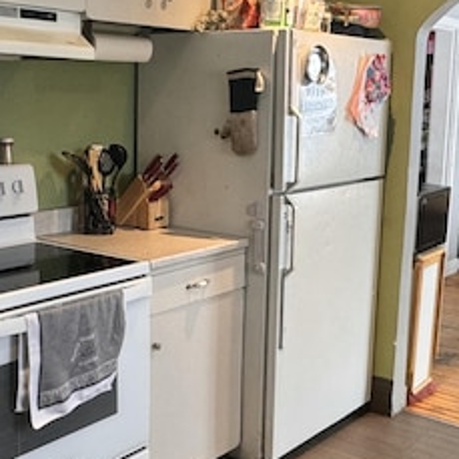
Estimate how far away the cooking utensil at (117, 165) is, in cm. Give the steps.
Opposite edges: (110, 143), (118, 184)
True size: about 16.1 cm
Size in pixels = sqrt((118 - 110)^2 + (184 - 143)^2) = 42 px
Focal length: about 780 px
Distance from the camera = focal length * true size / size in pixels = 780 * 16.1 / 42 = 299.0 cm
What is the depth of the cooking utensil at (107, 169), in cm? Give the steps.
Opposite edges: (104, 147), (113, 190)
True size: about 16.8 cm
Size in pixels = sqrt((113 - 104)^2 + (190 - 147)^2) = 44 px
Distance from the camera = focal length * true size / size in pixels = 780 * 16.8 / 44 = 297.8 cm
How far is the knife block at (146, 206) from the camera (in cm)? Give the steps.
Opposite edges: (118, 203), (168, 203)
True size: about 20.0 cm
Size in pixels = 168 - 118 = 50 px
Distance from the camera = focal length * true size / size in pixels = 780 * 20.0 / 50 = 312.0 cm
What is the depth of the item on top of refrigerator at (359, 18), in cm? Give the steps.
Opposite edges: (329, 17), (380, 23)
True size: about 21.8 cm
Size in pixels = sqrt((380 - 329)^2 + (23 - 17)^2) = 51 px
Distance from the camera = focal length * true size / size in pixels = 780 * 21.8 / 51 = 333.4 cm
